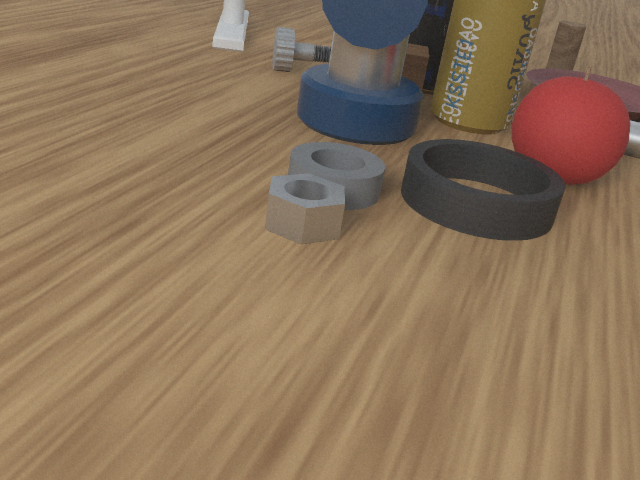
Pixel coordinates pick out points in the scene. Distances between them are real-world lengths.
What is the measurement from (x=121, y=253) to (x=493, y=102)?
332 millimetres

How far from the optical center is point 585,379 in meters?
0.277

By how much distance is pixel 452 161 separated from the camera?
447mm

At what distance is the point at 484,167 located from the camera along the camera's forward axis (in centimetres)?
45.0

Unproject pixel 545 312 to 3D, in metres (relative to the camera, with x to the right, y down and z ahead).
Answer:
(0.104, 0.034, 0.319)

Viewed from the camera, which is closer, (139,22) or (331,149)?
(331,149)

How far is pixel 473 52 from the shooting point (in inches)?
20.37

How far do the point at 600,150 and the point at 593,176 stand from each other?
22 mm

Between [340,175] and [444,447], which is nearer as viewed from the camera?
[444,447]

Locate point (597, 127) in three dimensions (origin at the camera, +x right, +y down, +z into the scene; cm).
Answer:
(17.3, -7.0, 42.9)

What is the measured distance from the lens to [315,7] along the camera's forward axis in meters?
0.963

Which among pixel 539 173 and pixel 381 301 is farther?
pixel 539 173

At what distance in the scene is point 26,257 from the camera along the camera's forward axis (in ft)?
0.979

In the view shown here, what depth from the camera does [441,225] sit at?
0.387m

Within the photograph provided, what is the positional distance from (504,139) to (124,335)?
37.8 centimetres

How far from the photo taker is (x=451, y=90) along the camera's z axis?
1.764 ft

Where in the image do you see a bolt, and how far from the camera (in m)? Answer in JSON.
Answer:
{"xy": [295, 50], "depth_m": 0.621}

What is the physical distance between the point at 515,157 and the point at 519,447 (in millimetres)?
242
